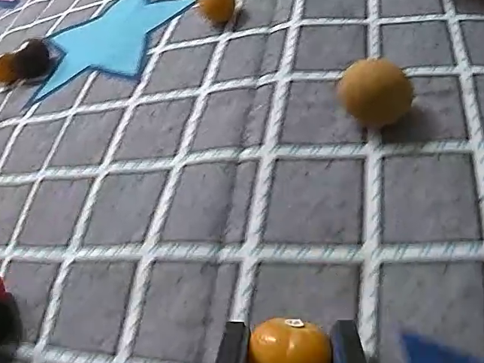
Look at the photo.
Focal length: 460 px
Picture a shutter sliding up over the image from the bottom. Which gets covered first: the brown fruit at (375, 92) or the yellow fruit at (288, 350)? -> the yellow fruit
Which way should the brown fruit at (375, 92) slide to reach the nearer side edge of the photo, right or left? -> right
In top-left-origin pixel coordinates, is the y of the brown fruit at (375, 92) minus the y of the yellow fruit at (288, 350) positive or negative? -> negative
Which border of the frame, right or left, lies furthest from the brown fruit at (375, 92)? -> left
